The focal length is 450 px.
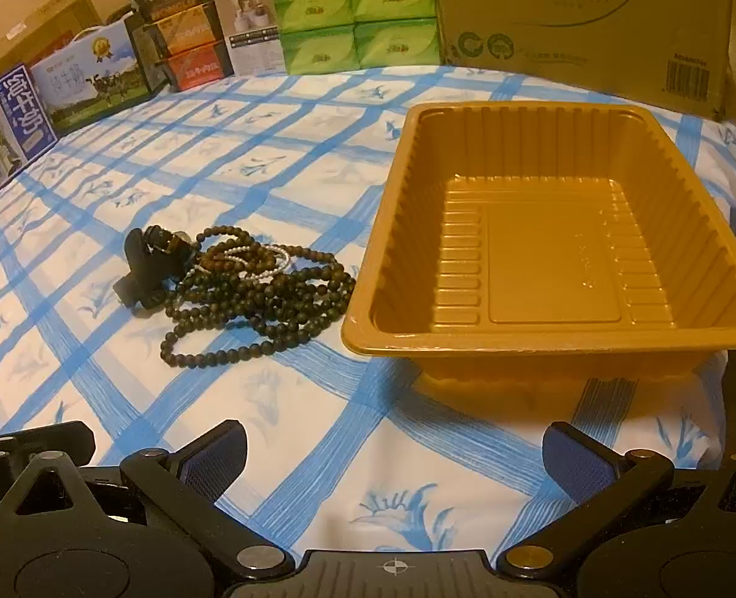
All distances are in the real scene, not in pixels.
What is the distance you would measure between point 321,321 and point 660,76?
0.50m

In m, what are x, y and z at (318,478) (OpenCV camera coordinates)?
(-0.027, 0.093, 0.225)

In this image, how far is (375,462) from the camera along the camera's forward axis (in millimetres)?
227

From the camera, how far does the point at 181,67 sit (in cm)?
80.7

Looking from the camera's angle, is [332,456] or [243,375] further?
[243,375]

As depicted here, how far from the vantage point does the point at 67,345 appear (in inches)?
13.36

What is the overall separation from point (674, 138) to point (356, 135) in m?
0.36

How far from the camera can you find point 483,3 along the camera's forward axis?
1.715 ft

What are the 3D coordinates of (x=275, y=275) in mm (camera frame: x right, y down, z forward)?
(-68, -18, 329)

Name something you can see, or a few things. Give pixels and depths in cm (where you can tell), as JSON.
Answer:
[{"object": "checked bedsheet", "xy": [298, 480], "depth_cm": 22.7}, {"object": "small black case", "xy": [151, 265], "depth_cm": 33.8}, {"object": "empty yellow tray", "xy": [562, 342], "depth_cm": 18.4}, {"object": "bead necklaces", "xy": [255, 290]}]

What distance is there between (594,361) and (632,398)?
0.120 feet

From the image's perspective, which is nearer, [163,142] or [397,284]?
[397,284]

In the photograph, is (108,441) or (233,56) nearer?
(108,441)

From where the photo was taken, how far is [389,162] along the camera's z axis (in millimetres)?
439

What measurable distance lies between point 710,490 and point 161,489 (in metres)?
0.10

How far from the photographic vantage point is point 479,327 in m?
0.28

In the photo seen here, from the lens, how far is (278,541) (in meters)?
0.20

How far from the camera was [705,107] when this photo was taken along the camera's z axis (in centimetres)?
41.6
